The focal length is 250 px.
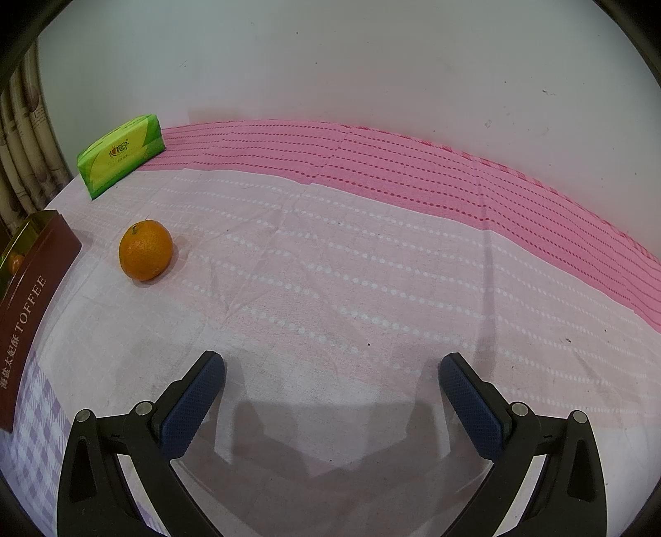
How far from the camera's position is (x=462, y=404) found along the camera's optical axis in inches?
3.19

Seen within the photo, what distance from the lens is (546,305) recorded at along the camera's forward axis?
0.417 ft

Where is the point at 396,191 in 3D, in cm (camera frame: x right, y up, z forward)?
(5.2, 7.1, 19.2)

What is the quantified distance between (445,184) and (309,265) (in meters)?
0.15

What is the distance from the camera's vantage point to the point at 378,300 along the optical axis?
13.1cm

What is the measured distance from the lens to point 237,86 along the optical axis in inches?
10.62

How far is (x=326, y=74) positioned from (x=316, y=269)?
25.8cm

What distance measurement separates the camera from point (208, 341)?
11.6 centimetres

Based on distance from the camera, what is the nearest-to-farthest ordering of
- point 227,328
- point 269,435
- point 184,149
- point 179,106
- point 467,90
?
1. point 269,435
2. point 227,328
3. point 467,90
4. point 184,149
5. point 179,106

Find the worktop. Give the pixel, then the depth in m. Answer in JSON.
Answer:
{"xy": [372, 269], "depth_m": 0.144}

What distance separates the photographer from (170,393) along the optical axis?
0.07 m

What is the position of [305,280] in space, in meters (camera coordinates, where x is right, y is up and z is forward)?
(-0.015, 0.000, 0.139)

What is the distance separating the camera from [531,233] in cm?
16.9

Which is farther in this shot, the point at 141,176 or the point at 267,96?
the point at 267,96

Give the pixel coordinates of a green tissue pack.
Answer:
(122, 155)

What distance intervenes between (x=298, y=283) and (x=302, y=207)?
66 millimetres

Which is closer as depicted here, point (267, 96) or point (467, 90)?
point (467, 90)

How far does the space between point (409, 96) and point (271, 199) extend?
204 millimetres

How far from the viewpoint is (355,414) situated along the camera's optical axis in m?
0.10
